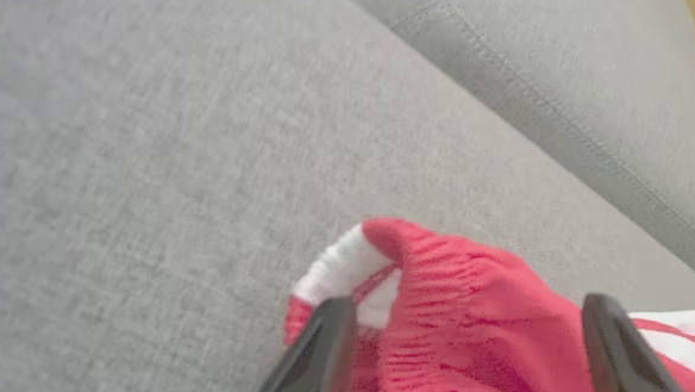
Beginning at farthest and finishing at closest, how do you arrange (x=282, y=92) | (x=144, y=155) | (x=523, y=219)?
(x=523, y=219)
(x=282, y=92)
(x=144, y=155)

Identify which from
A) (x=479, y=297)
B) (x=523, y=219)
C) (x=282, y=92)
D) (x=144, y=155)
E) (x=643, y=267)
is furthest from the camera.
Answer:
(x=643, y=267)

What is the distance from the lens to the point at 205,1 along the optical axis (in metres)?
0.217

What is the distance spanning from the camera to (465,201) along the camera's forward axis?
0.821ft

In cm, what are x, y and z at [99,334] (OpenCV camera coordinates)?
(-5.1, 2.9, 13.1)

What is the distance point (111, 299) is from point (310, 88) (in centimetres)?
11.5

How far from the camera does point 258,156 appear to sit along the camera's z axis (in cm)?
19.0

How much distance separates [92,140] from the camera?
0.157 meters

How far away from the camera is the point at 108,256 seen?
0.467 ft

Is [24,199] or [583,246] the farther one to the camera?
[583,246]

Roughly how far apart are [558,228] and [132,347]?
0.228m

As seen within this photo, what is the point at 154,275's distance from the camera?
0.146 m

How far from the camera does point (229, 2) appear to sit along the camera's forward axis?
226 millimetres

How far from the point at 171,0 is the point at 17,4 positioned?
0.161 feet

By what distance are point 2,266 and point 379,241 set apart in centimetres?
7.6

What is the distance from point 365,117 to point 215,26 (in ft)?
0.204

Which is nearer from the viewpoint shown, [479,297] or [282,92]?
[479,297]

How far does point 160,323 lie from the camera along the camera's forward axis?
0.140 m

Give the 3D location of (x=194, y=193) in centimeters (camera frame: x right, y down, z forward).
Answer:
(-3.9, 0.0, 16.6)

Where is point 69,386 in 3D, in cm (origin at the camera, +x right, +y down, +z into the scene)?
(-5.4, 3.8, 12.2)

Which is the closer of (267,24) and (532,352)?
(532,352)

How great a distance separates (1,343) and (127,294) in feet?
0.085

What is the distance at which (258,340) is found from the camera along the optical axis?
152 millimetres
